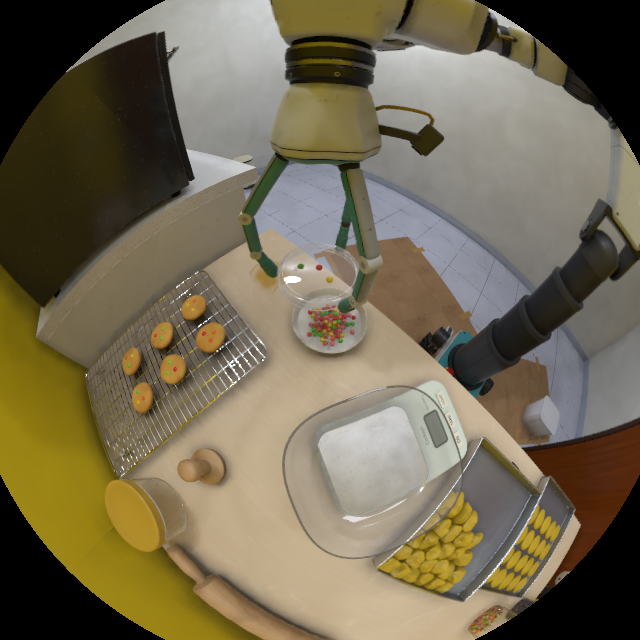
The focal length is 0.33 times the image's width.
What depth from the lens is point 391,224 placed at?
5.731ft

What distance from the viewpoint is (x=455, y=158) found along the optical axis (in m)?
1.337

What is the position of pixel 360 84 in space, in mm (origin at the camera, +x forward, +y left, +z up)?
(72, -25, 144)

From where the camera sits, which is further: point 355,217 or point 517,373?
point 517,373

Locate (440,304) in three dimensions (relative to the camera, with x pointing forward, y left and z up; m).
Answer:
(1.317, -0.832, 0.107)

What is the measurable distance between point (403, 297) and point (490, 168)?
1.580 metres

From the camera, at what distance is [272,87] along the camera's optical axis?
135.7 centimetres

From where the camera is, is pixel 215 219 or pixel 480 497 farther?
pixel 215 219

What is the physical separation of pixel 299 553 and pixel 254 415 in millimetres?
236

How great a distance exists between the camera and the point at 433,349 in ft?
3.533

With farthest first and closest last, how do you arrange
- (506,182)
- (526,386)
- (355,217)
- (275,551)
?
1. (506,182)
2. (526,386)
3. (275,551)
4. (355,217)

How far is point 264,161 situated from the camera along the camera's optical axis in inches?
85.61

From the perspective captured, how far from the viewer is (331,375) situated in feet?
1.054

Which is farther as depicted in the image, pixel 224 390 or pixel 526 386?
pixel 526 386

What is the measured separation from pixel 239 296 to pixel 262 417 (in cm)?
22.6

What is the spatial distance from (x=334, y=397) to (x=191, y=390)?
23.4cm

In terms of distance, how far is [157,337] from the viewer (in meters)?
0.307

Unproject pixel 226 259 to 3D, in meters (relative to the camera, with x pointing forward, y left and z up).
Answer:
(0.439, 0.211, 0.137)

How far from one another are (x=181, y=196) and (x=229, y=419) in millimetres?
424

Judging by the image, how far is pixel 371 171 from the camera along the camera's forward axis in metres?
2.162

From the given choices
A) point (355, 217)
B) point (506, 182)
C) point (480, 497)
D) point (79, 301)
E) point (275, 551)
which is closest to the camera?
point (355, 217)

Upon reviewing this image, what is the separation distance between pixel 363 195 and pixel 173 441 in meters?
0.406

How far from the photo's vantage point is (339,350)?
33.1cm
